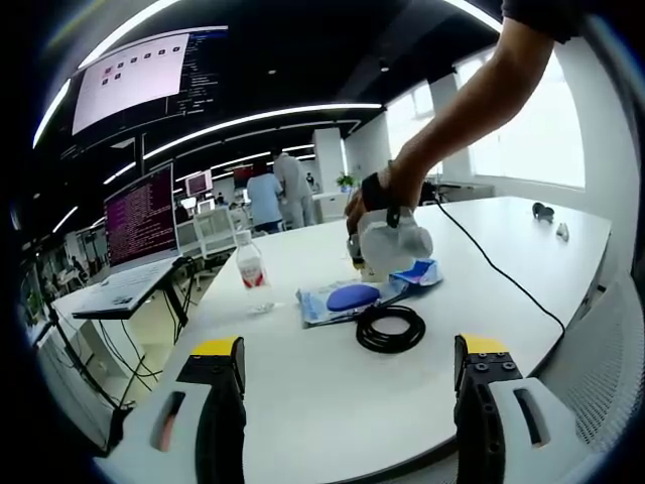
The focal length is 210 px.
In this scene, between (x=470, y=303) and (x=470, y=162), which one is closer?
(x=470, y=303)

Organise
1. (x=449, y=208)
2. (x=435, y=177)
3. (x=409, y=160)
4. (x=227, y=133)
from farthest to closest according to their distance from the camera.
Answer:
(x=227, y=133) > (x=435, y=177) > (x=449, y=208) > (x=409, y=160)

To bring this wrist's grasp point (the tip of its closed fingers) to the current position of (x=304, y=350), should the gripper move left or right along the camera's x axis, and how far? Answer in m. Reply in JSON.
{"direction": "left", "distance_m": 0.060}

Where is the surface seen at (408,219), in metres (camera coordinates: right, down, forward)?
(0.079, -0.036, 0.249)

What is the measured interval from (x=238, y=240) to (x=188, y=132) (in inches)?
178.88

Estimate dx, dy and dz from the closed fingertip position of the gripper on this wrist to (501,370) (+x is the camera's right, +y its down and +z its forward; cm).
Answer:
(6.9, 0.1, -6.4)

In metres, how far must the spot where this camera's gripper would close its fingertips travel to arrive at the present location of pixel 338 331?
0.246

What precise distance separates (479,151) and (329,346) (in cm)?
312.3

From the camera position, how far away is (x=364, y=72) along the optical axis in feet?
8.668

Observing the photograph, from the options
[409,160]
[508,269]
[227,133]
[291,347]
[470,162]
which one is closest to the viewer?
[409,160]

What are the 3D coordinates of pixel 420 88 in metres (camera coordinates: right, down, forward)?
(1.379, -2.873, 2.832)

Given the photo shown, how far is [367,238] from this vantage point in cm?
25.5

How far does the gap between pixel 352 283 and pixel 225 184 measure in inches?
245.03

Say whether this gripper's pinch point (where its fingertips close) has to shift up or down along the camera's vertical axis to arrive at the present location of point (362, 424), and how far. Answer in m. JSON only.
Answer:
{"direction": "down", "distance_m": 0.145}

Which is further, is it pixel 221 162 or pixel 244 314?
pixel 221 162

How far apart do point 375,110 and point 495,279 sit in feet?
17.565

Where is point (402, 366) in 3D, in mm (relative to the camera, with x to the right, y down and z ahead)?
(82, 162, 256)

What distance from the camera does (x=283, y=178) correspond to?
2.646 metres

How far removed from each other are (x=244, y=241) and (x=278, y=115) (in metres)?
4.994

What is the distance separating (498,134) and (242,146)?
607.5 cm

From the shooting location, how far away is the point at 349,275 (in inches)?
21.83

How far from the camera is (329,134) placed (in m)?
5.602

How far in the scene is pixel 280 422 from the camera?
18.5cm

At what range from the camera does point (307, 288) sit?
0.515 meters

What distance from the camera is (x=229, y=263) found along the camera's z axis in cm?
79.2

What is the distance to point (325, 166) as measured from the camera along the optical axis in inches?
228.25
